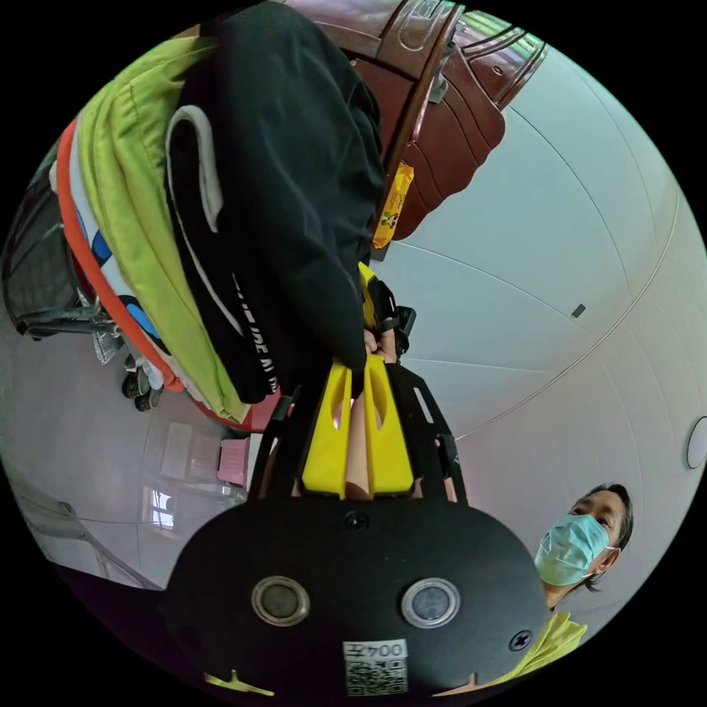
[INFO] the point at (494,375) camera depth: 50.9 in
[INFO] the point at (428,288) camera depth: 30.3 in
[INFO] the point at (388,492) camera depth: 2.4 in
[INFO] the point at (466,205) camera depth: 19.9 in
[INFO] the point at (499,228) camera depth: 21.9 in
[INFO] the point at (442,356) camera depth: 42.9 in
